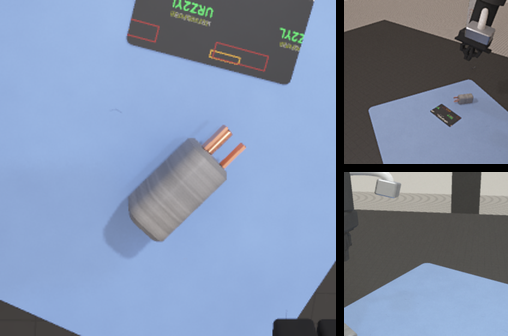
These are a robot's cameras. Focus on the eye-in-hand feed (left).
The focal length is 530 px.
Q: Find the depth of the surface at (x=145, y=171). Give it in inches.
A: 10.6 inches
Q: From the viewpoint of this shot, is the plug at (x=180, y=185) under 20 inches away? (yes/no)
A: yes
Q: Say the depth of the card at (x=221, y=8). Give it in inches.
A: 9.9 inches
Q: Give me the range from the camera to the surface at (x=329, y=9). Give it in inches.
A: 10.2 inches
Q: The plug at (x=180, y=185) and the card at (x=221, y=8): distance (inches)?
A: 3.5 inches
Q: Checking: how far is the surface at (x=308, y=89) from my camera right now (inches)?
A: 10.6 inches
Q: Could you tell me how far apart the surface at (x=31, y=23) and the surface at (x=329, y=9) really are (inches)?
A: 5.8 inches
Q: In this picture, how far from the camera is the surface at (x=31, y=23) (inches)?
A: 9.6 inches
